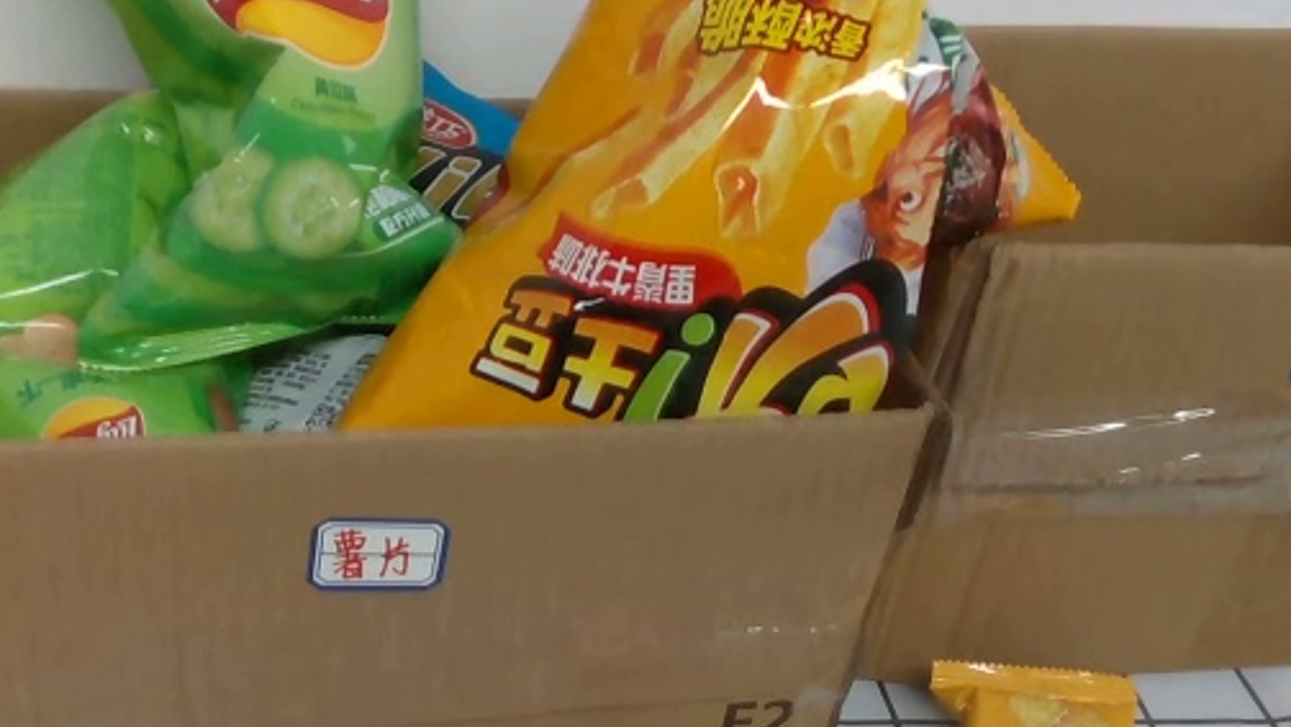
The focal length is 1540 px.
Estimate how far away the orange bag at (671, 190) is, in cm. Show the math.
Actual span ~ 13.4 cm
Edge pixels: (535, 111), (909, 330)
Span in pixels = sqrt((909 - 535)**2 + (330 - 111)**2) = 433 px
Depth = focal length * actual span / span in pixels = 1540 * 13.4 / 433 = 47.7 cm
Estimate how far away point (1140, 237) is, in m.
0.701
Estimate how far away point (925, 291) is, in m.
0.516
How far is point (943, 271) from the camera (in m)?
0.506
